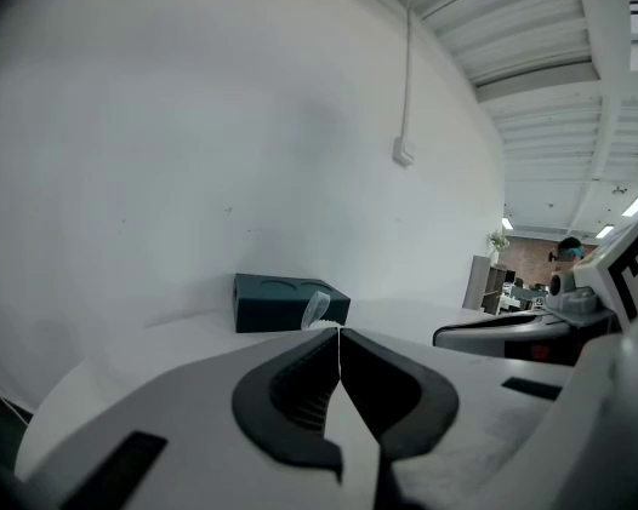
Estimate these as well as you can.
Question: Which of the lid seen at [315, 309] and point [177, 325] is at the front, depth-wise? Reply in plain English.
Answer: That's the lid seen at [315, 309].

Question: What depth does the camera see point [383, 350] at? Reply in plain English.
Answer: It's 3.0in away.

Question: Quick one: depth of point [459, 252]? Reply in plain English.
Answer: Approximately 37.6in.

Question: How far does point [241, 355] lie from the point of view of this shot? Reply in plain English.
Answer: About 3.0in.

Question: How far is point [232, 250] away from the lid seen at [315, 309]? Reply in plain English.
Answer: Just about 10.9in.

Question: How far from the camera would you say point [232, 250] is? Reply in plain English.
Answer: About 16.4in from the camera.

